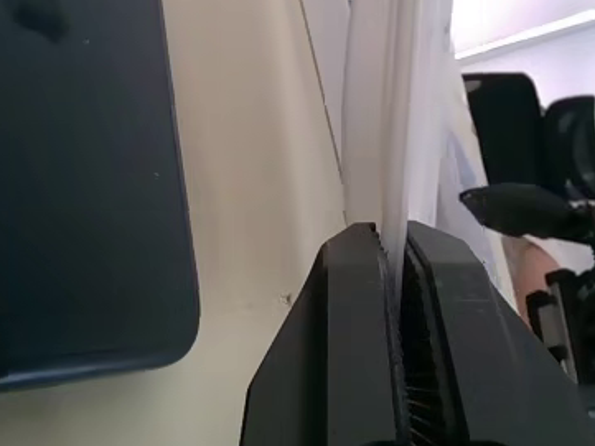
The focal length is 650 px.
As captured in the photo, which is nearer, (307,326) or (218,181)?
(307,326)

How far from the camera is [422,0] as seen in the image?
0.289 feet

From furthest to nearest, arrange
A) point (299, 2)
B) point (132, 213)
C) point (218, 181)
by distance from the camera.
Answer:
1. point (299, 2)
2. point (218, 181)
3. point (132, 213)

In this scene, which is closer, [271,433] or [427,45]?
[271,433]

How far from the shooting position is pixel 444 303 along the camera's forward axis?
0.236 feet

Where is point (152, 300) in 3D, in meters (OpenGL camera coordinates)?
(-0.024, -0.013, -0.111)

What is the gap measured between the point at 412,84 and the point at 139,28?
0.064m

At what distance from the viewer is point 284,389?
2.60 inches

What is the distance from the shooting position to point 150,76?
0.415ft

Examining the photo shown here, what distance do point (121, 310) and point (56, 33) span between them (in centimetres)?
4.6

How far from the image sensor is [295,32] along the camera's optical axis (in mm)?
236

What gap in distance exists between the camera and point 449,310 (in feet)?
0.233

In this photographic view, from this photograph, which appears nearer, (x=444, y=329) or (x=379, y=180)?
(x=444, y=329)

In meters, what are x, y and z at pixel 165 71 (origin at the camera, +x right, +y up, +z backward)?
(-0.027, 0.031, -0.133)

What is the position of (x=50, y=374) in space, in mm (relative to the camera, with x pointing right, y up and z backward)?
(-34, -21, -91)

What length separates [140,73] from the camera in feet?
0.405

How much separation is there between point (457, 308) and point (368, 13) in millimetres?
48

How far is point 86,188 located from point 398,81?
0.050m

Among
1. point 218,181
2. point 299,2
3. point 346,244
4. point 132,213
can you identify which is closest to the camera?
point 346,244

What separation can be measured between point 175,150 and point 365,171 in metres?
0.047

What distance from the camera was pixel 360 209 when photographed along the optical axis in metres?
0.096

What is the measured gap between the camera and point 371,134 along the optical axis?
95 millimetres

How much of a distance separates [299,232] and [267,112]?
0.122 feet
